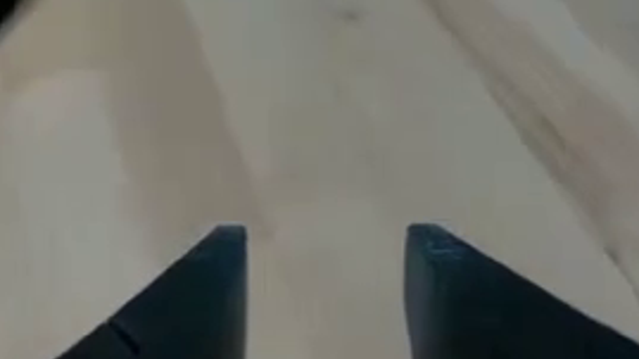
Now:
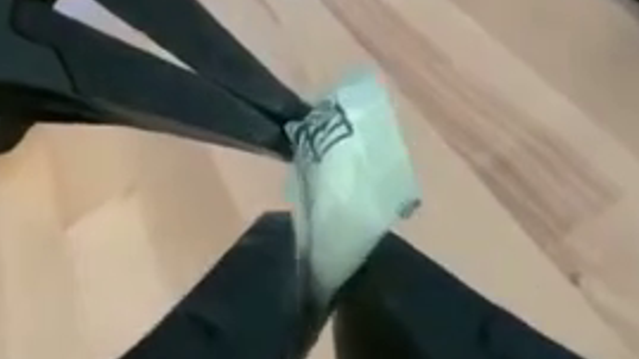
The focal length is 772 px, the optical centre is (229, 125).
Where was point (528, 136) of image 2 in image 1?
[574, 99]
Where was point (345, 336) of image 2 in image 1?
on the gripper
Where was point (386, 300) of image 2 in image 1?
on the gripper
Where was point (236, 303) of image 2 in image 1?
on the gripper
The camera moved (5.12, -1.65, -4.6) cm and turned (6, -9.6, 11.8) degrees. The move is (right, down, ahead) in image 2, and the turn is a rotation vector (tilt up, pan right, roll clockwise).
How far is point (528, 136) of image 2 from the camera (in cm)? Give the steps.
In image 1: (574, 99)
Lens distortion: small
Without the rotation = (574, 99) rotated by (-6, 9.6, -11.8) degrees = (735, 90)
Parallax in x = 735 - 528 = 207 px
Pixels from centre = 735 - 229 = 506 px
Depth = (focal length · move right - pixels from centre · move ahead) / parallax = (772 · 5.12 - 506 · (-4.6)) / 207 = (3952.64 - (-2327.6)) / 207 = 6280.24 / 207 = 30.3 cm
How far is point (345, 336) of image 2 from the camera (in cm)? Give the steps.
In image 1: it moves with the camera, so can't triangulate
Depth by eye ≈ 10.1 cm
